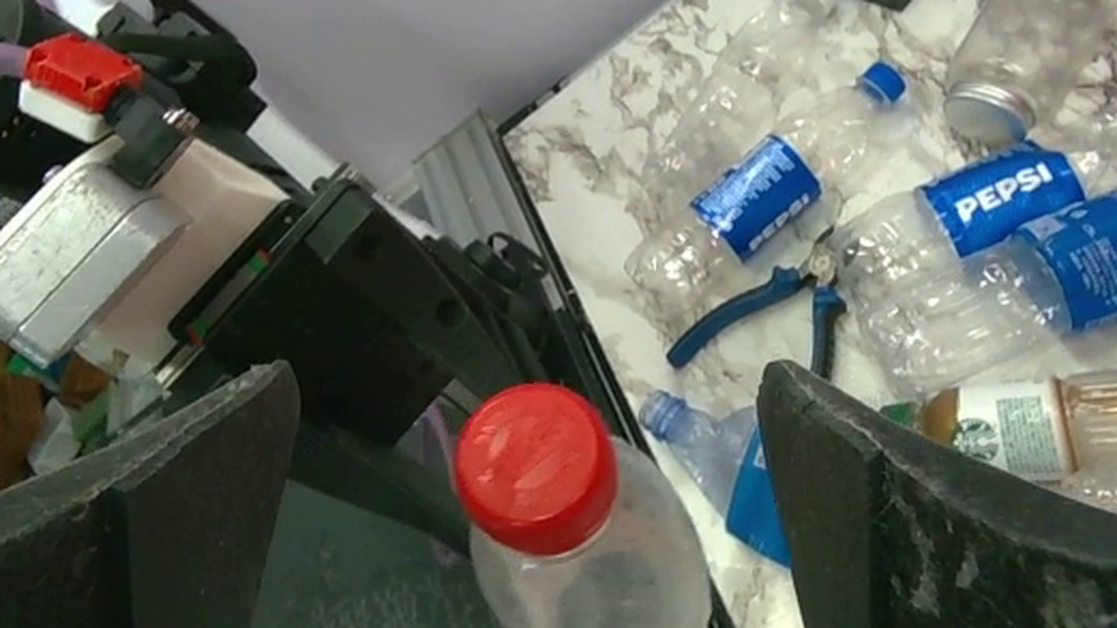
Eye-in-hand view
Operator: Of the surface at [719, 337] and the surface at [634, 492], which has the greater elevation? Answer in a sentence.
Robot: The surface at [634, 492] is higher.
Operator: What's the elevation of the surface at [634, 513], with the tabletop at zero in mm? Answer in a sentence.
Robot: It's 357 mm up.
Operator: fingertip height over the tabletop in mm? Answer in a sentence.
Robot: The drop is 407 mm.
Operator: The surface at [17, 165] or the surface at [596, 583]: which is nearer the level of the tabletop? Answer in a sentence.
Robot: It's the surface at [596, 583].
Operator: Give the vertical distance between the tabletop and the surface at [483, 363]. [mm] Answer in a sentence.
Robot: Its height is 341 mm.
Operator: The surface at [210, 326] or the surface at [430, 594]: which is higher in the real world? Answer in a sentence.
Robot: It's the surface at [210, 326].
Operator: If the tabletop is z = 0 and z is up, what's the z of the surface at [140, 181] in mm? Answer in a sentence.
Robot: It's 445 mm up.
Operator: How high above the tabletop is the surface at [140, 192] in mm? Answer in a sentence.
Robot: It's 444 mm up.
